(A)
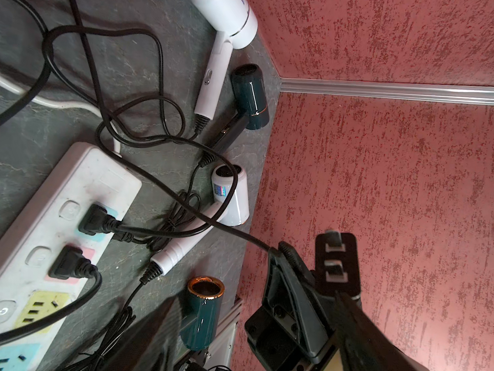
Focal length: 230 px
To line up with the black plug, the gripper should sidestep left.
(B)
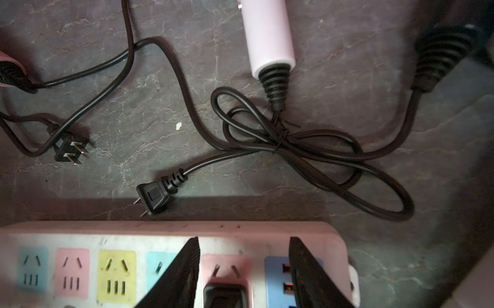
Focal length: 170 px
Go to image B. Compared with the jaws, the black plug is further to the left in the image.
